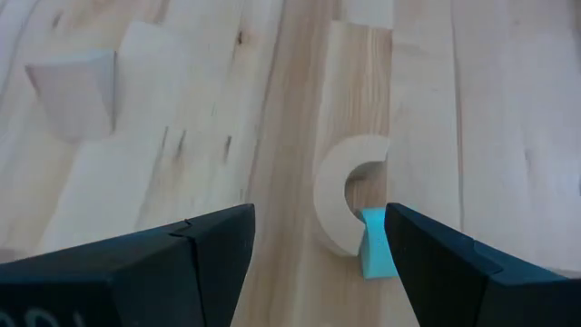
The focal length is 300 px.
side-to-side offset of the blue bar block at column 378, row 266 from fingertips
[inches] right: 1.2
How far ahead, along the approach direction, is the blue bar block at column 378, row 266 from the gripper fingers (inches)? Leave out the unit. 0.8
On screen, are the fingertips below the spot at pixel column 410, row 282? no
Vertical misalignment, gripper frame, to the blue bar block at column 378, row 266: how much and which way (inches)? down: 1.5
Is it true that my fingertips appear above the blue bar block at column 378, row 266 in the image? yes
